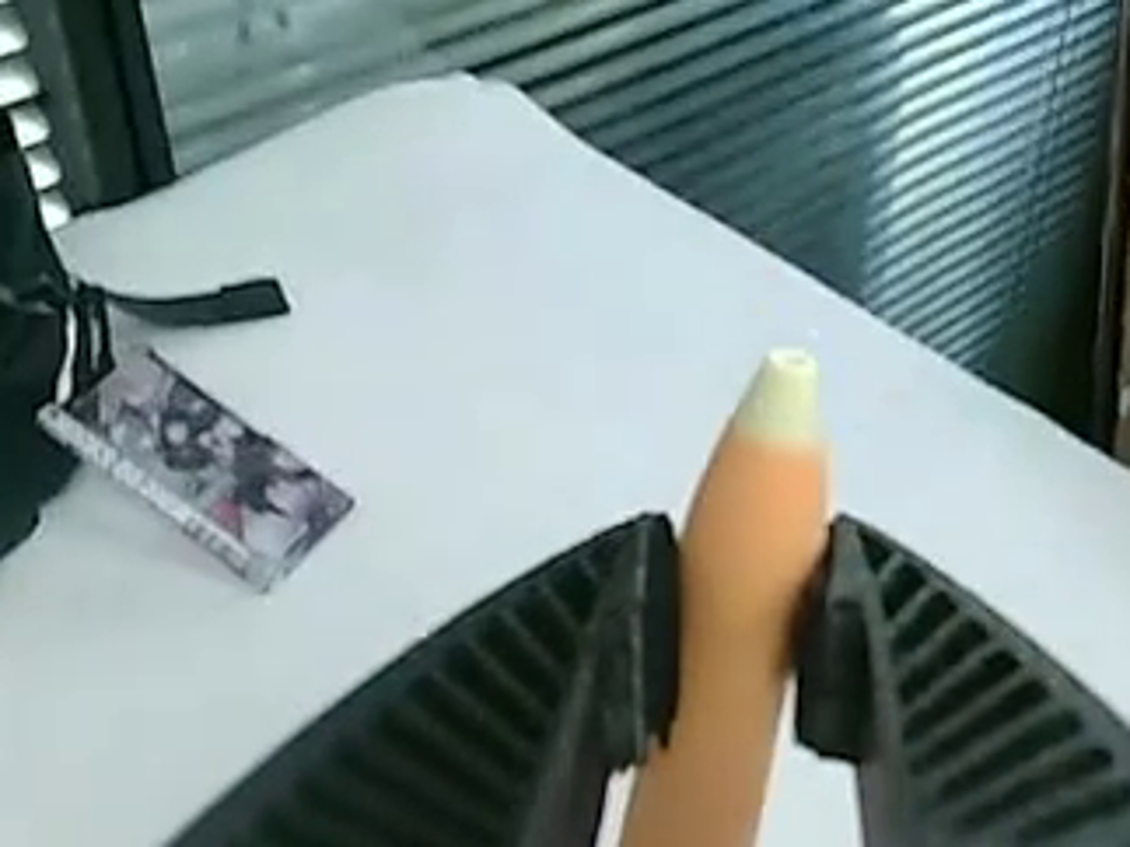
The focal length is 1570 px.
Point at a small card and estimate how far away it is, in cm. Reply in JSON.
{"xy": [145, 425], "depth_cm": 55.3}
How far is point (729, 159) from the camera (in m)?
1.090
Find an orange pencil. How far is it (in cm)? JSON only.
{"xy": [718, 687], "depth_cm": 13.6}
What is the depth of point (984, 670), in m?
0.110
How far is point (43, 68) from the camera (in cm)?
69.9
